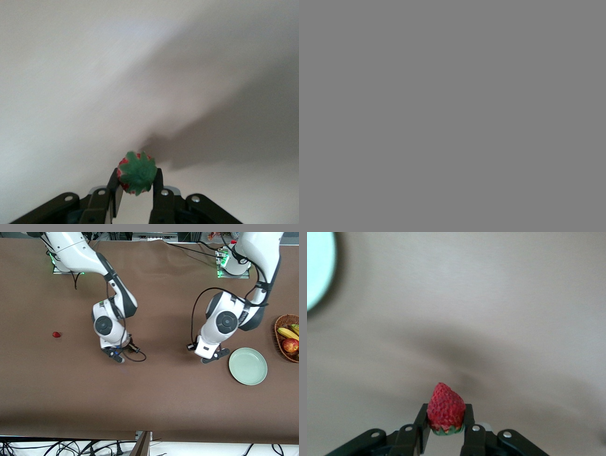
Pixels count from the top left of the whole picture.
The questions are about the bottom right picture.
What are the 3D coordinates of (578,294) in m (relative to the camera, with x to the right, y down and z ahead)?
(0.169, -0.072, 0.253)

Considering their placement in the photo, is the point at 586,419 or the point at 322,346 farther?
the point at 586,419

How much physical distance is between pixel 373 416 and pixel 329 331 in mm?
147

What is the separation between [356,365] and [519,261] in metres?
0.277

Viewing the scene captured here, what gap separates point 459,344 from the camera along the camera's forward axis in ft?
0.873

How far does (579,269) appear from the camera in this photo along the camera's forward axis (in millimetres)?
246

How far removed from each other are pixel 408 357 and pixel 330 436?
19.2 centimetres

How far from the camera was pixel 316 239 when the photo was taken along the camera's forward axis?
8.94 inches

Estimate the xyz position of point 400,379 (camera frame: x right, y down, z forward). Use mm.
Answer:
(-88, 52, 277)

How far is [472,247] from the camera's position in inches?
9.36

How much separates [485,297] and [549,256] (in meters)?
0.101

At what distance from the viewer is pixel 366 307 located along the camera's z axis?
252mm

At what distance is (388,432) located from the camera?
29.7cm

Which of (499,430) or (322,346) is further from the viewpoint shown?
(499,430)

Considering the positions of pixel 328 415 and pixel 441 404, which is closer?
pixel 441 404

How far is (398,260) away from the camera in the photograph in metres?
0.240

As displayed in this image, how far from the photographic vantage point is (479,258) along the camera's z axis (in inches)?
9.48

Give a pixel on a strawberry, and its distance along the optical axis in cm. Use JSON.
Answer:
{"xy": [445, 410], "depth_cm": 13.3}
